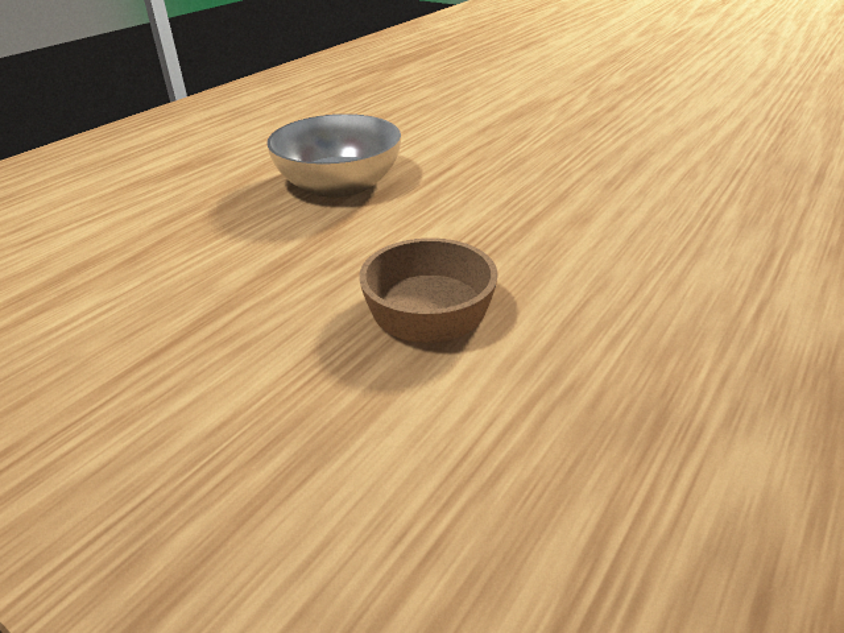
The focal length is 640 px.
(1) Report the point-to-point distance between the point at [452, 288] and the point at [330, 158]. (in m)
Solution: 0.258 metres
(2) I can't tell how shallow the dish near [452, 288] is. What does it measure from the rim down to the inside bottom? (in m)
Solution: 0.026 metres
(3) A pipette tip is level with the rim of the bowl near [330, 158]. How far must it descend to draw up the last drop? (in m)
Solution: 0.037 metres
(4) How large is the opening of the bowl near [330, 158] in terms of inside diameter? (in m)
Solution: 0.119 metres
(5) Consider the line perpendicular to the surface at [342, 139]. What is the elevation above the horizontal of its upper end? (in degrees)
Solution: 31°
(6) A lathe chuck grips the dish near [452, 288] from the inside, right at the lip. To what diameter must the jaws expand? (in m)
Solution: 0.086 metres
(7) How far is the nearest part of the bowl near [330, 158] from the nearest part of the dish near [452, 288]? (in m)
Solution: 0.120 metres
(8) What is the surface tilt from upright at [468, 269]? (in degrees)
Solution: 15°
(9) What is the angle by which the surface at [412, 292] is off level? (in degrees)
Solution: 0°
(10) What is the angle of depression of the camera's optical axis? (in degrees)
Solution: 37°
